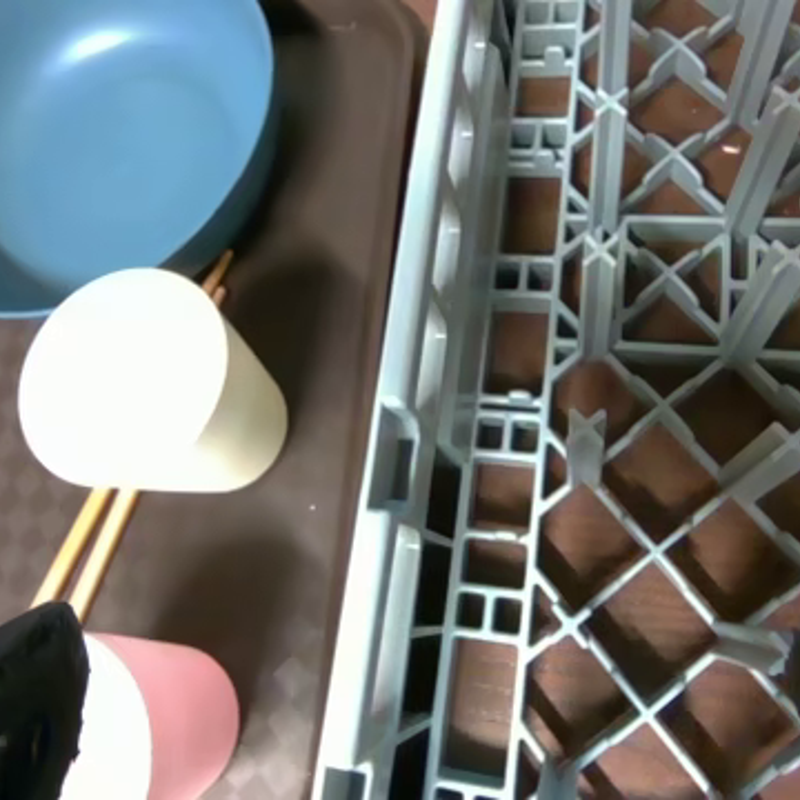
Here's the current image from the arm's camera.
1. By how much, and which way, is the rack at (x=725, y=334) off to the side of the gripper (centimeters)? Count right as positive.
10.8
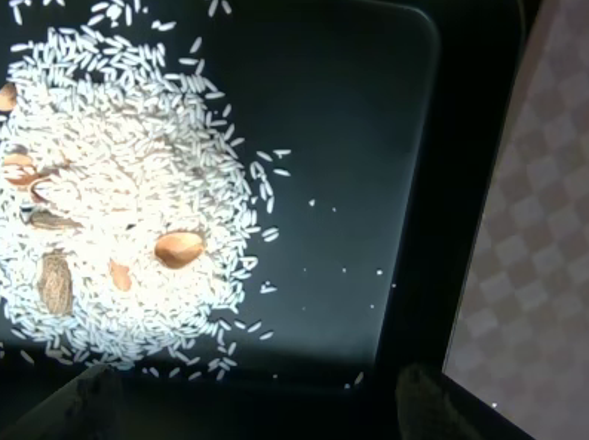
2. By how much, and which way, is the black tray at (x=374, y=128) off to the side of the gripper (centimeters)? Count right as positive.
4.7
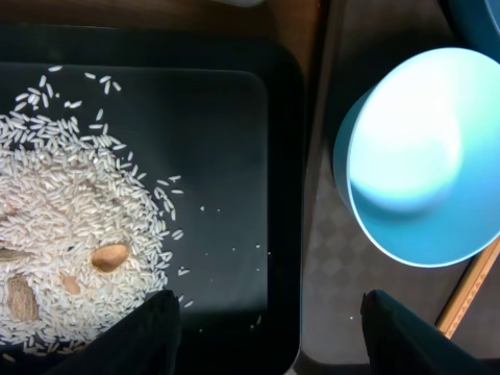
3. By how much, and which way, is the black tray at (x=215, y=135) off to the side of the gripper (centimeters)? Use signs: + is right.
-3.1
